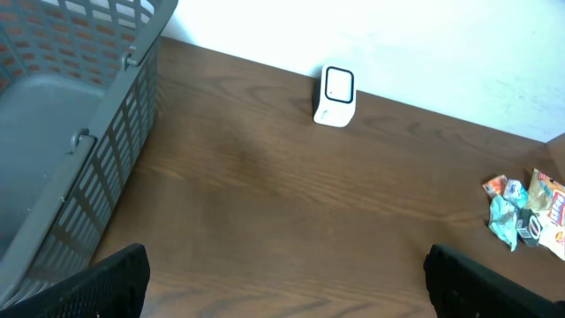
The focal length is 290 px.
Operator: Along the viewing direction, how far away is the spot at pixel (206, 111)? (Unit: millimetres) Number only.
Robot: 610
Operator: Can you measure the spot at pixel (377, 61) to the spot at pixel (90, 147)? (Unit: millimetres) Number only.
Robot: 649
Operator: I need the actual distance from the spot at pixel (206, 111) to the spot at pixel (238, 65), not the on-screen one. (Unit: millimetres) Number only.
Robot: 164
Operator: As seen in the photo, which lies farther from the camera: the spot at pixel (248, 202) or the spot at pixel (380, 147)?
Robot: spot at pixel (380, 147)
Operator: Check whether the distance from the camera to the spot at pixel (90, 147) exceeds 360 mm. Answer yes or no.
Robot: no
Operator: How far into the scene is the spot at pixel (238, 65), counting from the camera? (Unit: millimetres) Number only.
Robot: 699
Operator: how far apart the spot at pixel (85, 297) and the spot at pixel (380, 147)
(Unit: millimetres) Number only.
Robot: 698
Operator: Which is farther away in this picture, the spot at pixel (377, 61) or the spot at pixel (85, 297)?
Robot: spot at pixel (377, 61)
